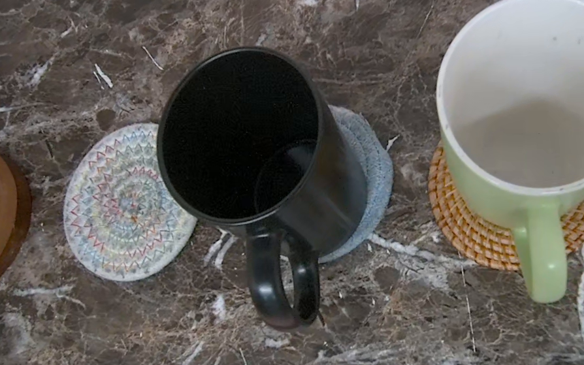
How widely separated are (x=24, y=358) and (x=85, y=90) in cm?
19.0

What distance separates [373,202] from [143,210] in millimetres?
164

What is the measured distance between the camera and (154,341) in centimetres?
31.6

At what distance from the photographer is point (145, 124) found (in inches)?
14.17

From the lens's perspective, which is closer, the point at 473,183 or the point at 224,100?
the point at 473,183

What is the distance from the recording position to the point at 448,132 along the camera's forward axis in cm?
17.0

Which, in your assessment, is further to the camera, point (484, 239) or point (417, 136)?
point (417, 136)

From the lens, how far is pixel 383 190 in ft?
0.92

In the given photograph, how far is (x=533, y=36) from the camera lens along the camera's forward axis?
0.614 ft

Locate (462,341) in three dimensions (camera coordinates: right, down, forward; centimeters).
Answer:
(10.2, 8.9, 24.2)

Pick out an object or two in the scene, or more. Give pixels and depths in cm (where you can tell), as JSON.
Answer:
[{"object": "black cup", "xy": [246, 147], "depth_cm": 28.6}, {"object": "rattan coaster", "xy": [464, 221]}, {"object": "blue-grey coaster", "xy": [379, 172], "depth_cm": 28.6}, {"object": "green cup", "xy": [537, 113]}]

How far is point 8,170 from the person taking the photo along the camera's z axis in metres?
0.39

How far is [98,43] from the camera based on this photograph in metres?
0.41

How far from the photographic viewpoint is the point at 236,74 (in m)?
0.24

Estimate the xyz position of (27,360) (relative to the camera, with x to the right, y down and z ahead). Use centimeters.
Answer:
(-17.8, 11.8, 34.6)

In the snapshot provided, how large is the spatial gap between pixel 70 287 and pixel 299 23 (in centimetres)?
24.2

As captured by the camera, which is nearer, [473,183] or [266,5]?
[473,183]

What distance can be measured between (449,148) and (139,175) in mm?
245
